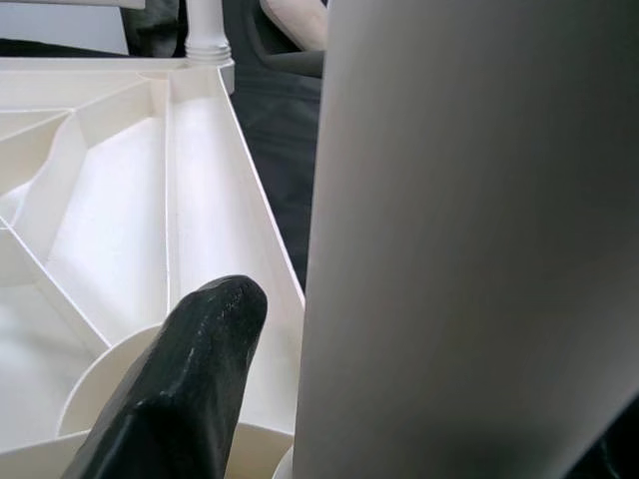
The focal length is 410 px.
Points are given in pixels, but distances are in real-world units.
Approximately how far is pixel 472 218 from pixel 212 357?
46 millimetres

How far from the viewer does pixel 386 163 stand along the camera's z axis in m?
0.054

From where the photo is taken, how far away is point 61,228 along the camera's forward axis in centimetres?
25.5

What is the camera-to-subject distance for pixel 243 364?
8.0cm

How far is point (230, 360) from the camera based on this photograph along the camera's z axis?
73 millimetres

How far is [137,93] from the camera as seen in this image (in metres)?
0.402

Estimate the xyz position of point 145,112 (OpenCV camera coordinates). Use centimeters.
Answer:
(-17.8, -11.1, 40.6)

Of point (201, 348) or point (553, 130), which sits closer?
point (553, 130)

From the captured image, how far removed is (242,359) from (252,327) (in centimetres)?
1.0

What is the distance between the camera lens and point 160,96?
0.420 meters

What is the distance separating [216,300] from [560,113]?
65mm

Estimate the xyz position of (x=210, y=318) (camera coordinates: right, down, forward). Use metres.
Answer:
(-0.021, 0.017, 0.074)

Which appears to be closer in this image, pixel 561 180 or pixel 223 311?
pixel 561 180

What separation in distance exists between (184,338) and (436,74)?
55 millimetres

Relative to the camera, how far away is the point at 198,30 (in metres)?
0.438

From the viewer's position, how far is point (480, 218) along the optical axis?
52 mm

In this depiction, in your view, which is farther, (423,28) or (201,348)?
(201,348)

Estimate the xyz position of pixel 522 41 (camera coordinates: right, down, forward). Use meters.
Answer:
(0.020, -0.019, 0.043)

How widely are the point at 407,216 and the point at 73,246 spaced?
24.1 centimetres

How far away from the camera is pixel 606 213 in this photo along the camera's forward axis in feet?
0.158

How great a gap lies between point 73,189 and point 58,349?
0.508 feet
